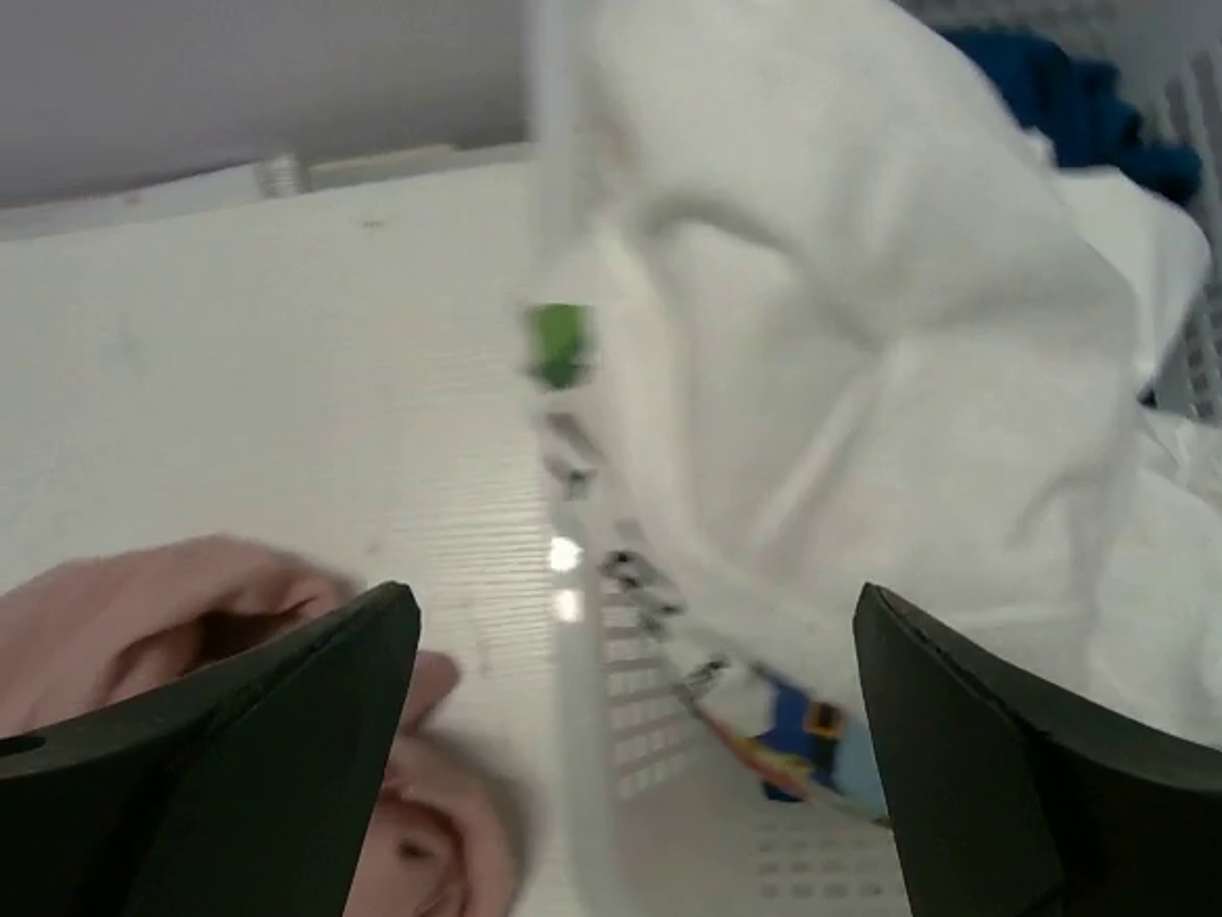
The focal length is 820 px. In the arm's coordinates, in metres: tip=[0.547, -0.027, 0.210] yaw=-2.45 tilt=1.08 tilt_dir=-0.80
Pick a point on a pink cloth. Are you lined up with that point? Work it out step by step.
Pink cloth: pixel (99, 631)
Going straight down, the gripper lands at: (677, 622)
Offset right in the image: about -0.239 m
Offset up in the image: about 0.000 m
Image right, in the arm's axes = (cos(yaw), sin(yaw)) = (cos(-2.45), sin(-2.45)) = (-0.770, -0.638)
Image up, in the arm's axes = (-sin(yaw), cos(yaw)) = (0.638, -0.770)
Move = offset right * image right + offset up * image up = -0.239 * (-0.770, -0.638) + 0.000 * (0.638, -0.770) = (0.184, 0.152) m
Target = tip + move = (0.547, -0.027) + (0.184, 0.152) = (0.731, 0.125) m
Length of the move = sqrt(0.184^2 + 0.152^2) = 0.239 m
Lined up (within 0.02 m)? 0.239 >= 0.02, so no
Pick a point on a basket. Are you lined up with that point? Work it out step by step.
Basket: pixel (721, 888)
Going straight down, the gripper lands at: (677, 622)
Offset right in the image: about 0.003 m
Offset up in the image: about -0.084 m
Image right, in the arm's axes = (cos(yaw), sin(yaw)) = (cos(-2.45), sin(-2.45)) = (-0.770, -0.638)
Image up, in the arm's axes = (-sin(yaw), cos(yaw)) = (0.638, -0.770)
Move = offset right * image right + offset up * image up = 0.003 * (-0.770, -0.638) + (-0.084) * (0.638, -0.770) = (-0.056, 0.063) m
Target = tip + move = (0.547, -0.027) + (-0.056, 0.063) = (0.491, 0.036) m
Length of the move = sqrt((-0.056)^2 + 0.063^2) = 0.084 m
Lined up (within 0.02 m)? 0.084 >= 0.02, so no
